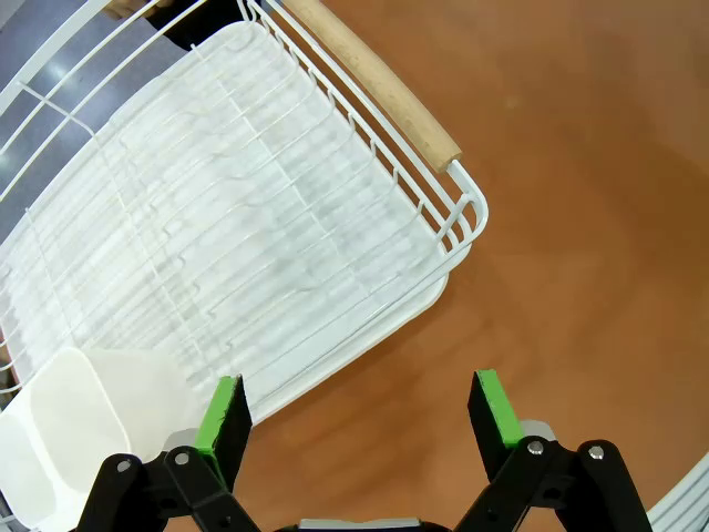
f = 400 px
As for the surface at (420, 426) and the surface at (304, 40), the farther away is the surface at (304, 40).
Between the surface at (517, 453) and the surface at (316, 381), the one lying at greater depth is the surface at (316, 381).
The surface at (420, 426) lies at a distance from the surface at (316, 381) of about 8 centimeters.
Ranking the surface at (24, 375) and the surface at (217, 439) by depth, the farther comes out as the surface at (24, 375).
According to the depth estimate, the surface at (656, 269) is 26 centimeters from the camera.
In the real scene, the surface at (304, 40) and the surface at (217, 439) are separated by 33 centimeters, point to point.
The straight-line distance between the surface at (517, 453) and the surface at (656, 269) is 26 centimeters.
